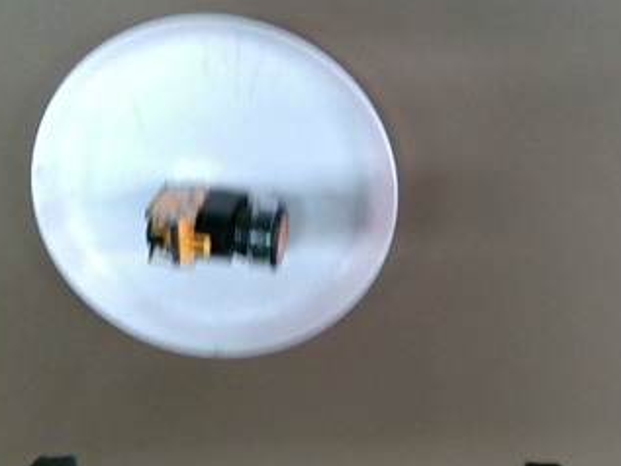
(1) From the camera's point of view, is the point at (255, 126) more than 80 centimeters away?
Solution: no
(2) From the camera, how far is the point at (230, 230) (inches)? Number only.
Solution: 15
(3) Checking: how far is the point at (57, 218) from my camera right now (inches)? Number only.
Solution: 16
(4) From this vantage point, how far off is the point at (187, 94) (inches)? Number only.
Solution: 15
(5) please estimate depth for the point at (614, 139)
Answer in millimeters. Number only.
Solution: 389
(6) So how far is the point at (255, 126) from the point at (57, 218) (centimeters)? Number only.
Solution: 11
